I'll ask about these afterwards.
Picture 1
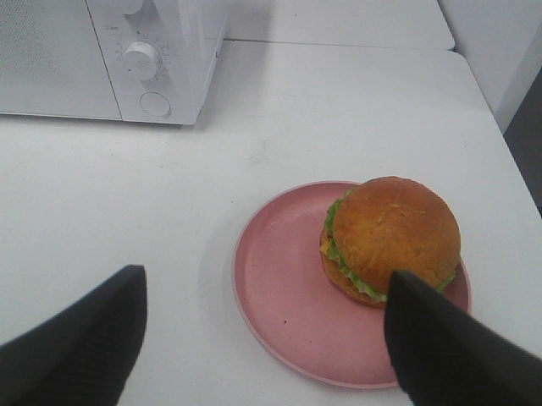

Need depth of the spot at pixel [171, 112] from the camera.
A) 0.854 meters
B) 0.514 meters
B)
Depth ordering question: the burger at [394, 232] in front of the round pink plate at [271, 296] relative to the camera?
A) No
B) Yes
B)
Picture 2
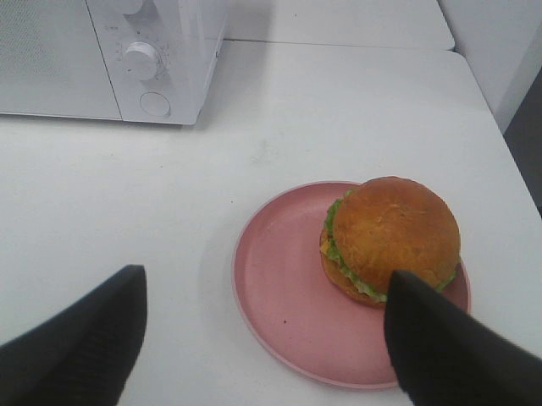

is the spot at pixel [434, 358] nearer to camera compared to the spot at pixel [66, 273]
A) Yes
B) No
A)
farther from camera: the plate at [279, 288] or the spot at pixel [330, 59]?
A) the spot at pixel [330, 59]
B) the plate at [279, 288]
A)
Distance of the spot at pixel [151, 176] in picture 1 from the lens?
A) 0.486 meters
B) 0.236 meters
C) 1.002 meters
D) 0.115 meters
A)
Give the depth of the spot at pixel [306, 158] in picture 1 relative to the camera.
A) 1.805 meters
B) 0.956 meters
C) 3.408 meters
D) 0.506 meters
D)
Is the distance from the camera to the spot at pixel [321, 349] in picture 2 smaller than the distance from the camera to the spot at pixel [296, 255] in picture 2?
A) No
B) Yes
B)
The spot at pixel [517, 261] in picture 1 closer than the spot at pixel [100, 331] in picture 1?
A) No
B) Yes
A)
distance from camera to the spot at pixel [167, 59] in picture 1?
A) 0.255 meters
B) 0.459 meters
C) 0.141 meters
B)
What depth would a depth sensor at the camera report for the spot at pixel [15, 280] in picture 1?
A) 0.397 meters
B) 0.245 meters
A)
